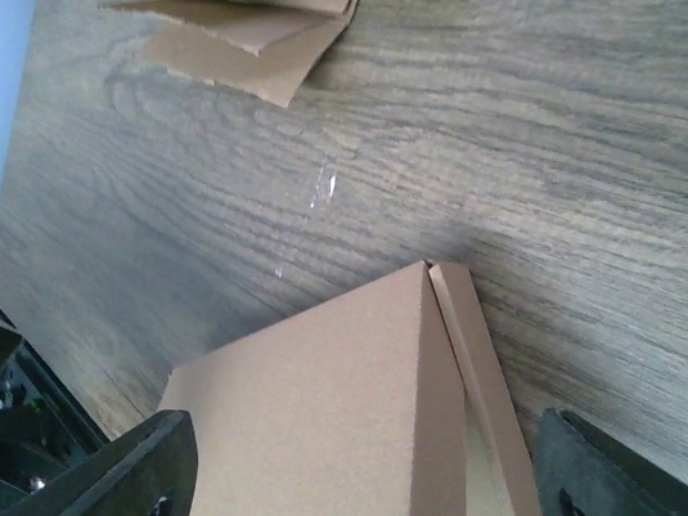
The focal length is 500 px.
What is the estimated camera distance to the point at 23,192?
1.846ft

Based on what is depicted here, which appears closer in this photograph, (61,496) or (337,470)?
(61,496)

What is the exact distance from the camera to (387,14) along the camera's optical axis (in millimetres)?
264

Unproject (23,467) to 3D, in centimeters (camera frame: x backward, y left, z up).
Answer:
(-29.1, 18.5, -12.1)

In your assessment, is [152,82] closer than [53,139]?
Yes

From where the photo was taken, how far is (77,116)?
1.604 ft

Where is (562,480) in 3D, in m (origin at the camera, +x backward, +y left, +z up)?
(-0.082, -0.036, -0.037)

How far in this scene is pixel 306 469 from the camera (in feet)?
0.601

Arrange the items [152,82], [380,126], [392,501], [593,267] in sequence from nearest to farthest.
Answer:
[392,501]
[593,267]
[380,126]
[152,82]

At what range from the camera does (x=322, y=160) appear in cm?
28.8

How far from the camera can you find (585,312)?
197mm

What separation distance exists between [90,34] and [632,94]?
48.1 cm

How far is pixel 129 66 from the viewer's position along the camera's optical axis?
1.417 feet

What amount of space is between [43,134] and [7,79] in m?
0.152

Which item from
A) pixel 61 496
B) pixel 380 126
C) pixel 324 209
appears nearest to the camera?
pixel 61 496

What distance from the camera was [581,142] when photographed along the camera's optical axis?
0.657ft

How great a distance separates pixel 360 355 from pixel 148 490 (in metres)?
0.129

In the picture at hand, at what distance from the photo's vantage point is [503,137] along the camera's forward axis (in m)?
0.222

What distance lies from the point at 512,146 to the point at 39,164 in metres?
0.516

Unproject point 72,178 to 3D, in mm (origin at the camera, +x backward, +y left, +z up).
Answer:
(-488, 262, 77)

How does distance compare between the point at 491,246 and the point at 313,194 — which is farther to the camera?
the point at 313,194

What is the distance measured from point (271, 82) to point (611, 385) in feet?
0.735

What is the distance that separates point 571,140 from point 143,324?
334 mm
